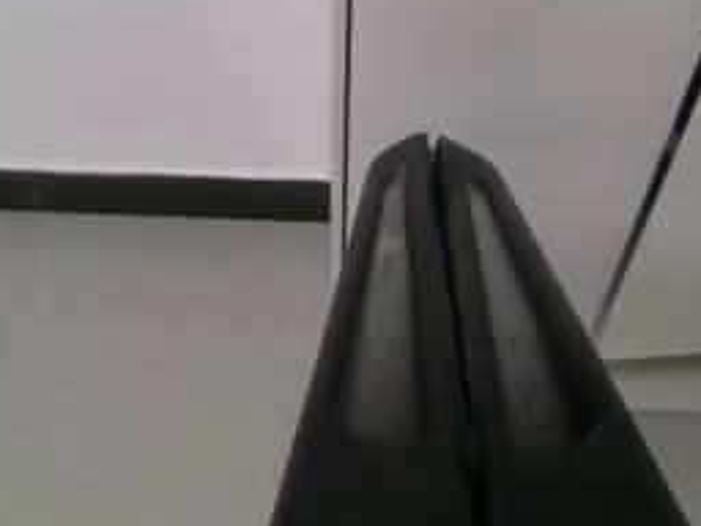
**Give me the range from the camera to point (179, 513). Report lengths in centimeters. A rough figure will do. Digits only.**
105

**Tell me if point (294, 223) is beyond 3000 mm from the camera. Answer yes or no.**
no

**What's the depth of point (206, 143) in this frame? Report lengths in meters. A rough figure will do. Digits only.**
1.18

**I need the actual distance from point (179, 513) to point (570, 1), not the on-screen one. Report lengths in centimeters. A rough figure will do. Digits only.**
72

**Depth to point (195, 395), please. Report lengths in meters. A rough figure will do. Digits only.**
1.13

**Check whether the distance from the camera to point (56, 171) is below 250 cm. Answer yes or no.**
yes

